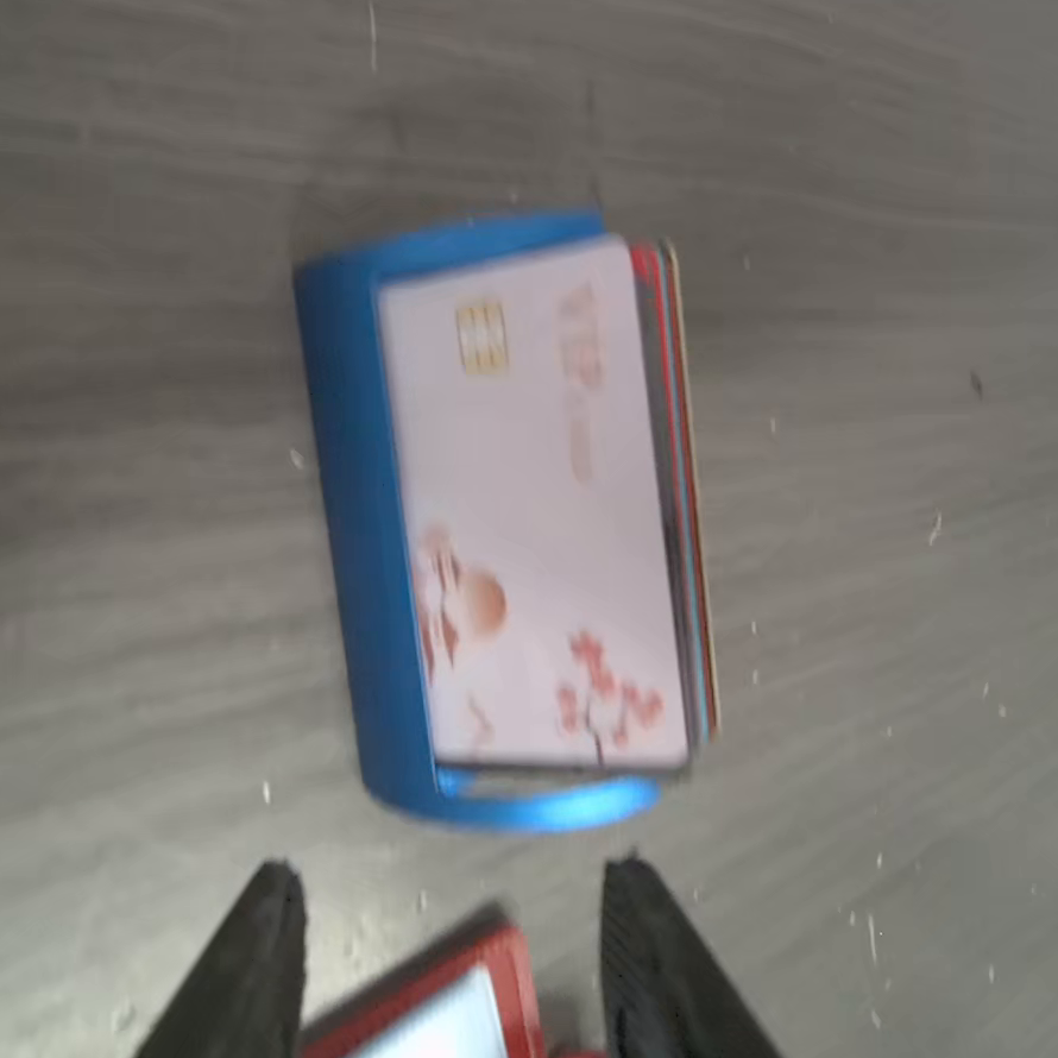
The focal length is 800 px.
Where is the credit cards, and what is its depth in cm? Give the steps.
Location: (539, 504)
Edge pixels: (523, 255), (576, 769)
Size in pixels = √((576 - 523)² + (769 - 255)²) = 517 px
Real size ≈ 8.8 cm
Distance = focal length · real size / size in pixels = 800 · 8.8 / 517 = 13.6 cm
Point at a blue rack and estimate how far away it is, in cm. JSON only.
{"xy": [337, 466], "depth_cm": 16.1}
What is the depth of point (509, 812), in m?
0.151
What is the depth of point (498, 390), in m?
0.142
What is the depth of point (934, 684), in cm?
29.8
